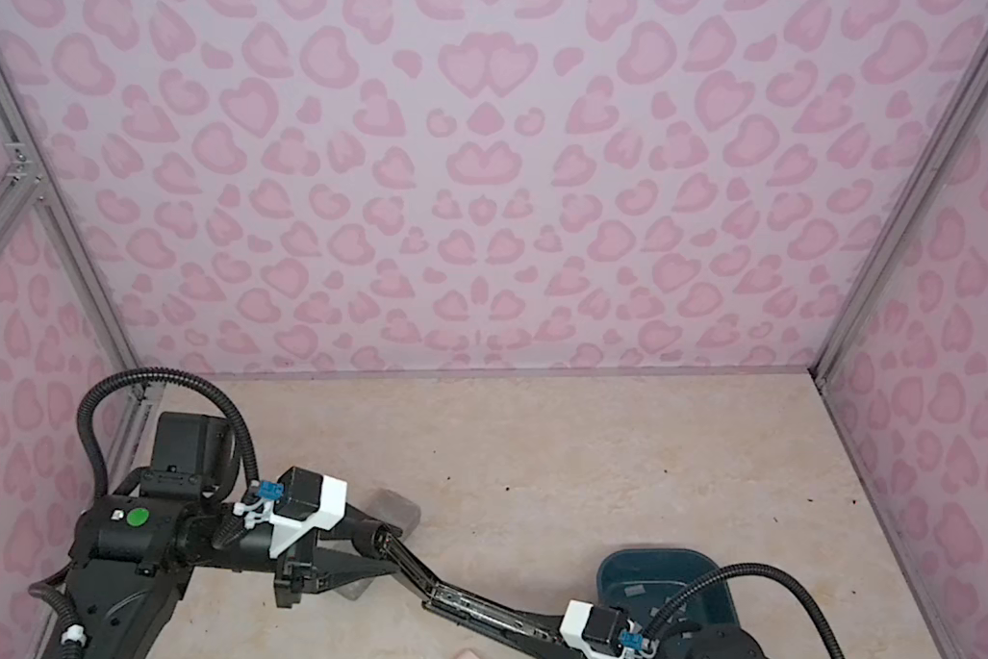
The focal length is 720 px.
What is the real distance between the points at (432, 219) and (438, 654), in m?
0.61
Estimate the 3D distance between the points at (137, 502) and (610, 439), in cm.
79.8
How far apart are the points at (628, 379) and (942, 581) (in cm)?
53.6
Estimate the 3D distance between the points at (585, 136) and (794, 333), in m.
0.53
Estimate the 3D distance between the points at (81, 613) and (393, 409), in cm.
75.8
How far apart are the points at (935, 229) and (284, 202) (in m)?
0.91
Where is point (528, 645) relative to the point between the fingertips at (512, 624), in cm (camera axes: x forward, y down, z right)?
-0.6, 1.8, 1.5
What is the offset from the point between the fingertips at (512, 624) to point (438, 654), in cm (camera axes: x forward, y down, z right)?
21.5, 9.4, -7.4
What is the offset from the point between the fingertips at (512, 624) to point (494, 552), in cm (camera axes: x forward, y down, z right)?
31.9, -1.9, 0.5
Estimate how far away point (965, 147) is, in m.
0.93
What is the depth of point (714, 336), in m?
1.22
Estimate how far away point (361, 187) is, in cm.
100.8
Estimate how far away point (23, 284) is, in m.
0.96
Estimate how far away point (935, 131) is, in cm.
94.5
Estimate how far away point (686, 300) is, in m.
1.16
